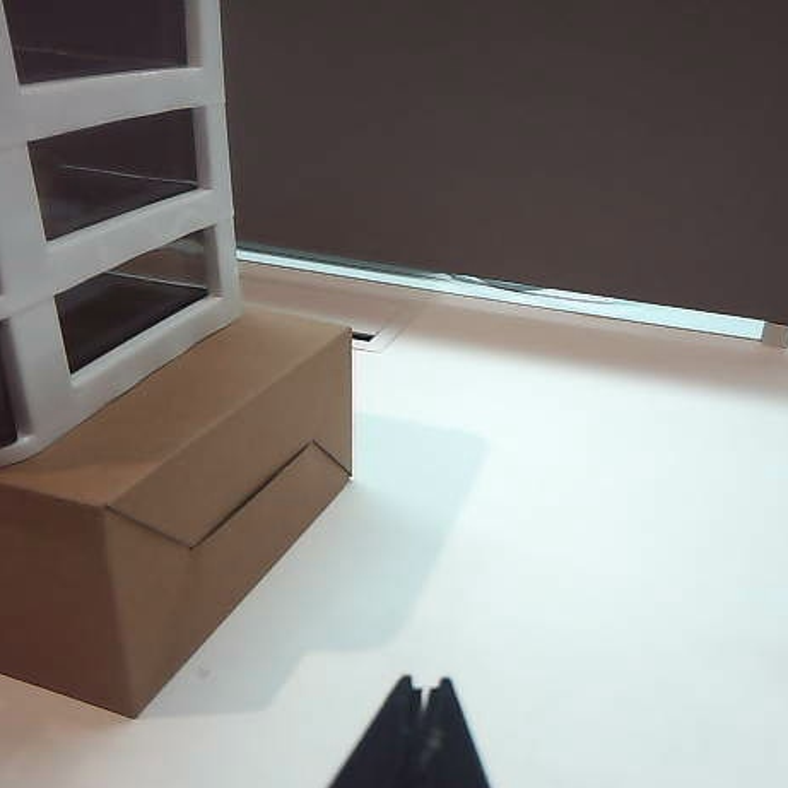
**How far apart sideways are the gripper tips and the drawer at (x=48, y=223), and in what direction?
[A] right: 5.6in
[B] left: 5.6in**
[B]

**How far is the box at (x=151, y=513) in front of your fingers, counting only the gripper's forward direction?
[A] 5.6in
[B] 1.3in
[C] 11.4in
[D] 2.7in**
[A]

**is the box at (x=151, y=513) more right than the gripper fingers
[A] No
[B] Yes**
[A]

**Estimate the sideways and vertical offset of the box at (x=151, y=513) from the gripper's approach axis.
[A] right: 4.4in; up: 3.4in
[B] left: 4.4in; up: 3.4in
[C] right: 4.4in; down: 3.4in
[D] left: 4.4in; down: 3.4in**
[D]

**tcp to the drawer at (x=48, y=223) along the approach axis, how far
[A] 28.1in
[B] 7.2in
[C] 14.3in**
[B]

